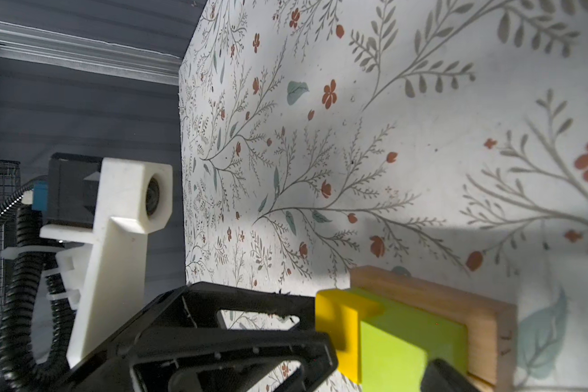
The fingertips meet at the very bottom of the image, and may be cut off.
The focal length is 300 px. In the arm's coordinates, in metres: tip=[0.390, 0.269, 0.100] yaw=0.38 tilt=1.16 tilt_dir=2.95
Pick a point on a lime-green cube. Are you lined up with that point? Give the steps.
Lime-green cube: pixel (406, 337)
Spot straight below the gripper: (375, 347)
Offset right in the picture ~ 0.012 m
Offset up in the picture ~ 0.007 m
Picture right, in the arm's axes = (cos(yaw), sin(yaw)) = (cos(0.38), sin(0.38)) = (0.929, 0.371)
Picture up, in the arm's axes = (-sin(yaw), cos(yaw)) = (-0.371, 0.929)
Move = offset right * picture right + offset up * picture up = 0.012 * (0.929, 0.371) + 0.007 * (-0.371, 0.929) = (0.009, 0.011) m
New position = tip + move = (0.390, 0.269) + (0.009, 0.011) = (0.399, 0.280) m
Distance to move = sqrt(0.009**2 + 0.011**2) = 0.014 m
Lined up (within 0.02 m)? 0.014 < 0.02, so yes
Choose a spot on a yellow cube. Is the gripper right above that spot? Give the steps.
Yellow cube: pixel (344, 308)
Spot straight below the gripper: (375, 347)
Offset right in the picture ~ -0.017 m
Offset up in the picture ~ 0.010 m
Picture right, in the arm's axes = (cos(yaw), sin(yaw)) = (cos(0.38), sin(0.38)) = (0.929, 0.371)
Picture up, in the arm's axes = (-sin(yaw), cos(yaw)) = (-0.371, 0.929)
Move = offset right * picture right + offset up * picture up = -0.017 * (0.929, 0.371) + 0.010 * (-0.371, 0.929) = (-0.020, 0.003) m
New position = tip + move = (0.390, 0.269) + (-0.020, 0.003) = (0.370, 0.272) m
Distance to move = sqrt((-0.020)**2 + 0.003**2) = 0.02022 m
Lined up (within 0.02 m)? 0.02022 >= 0.02, so no
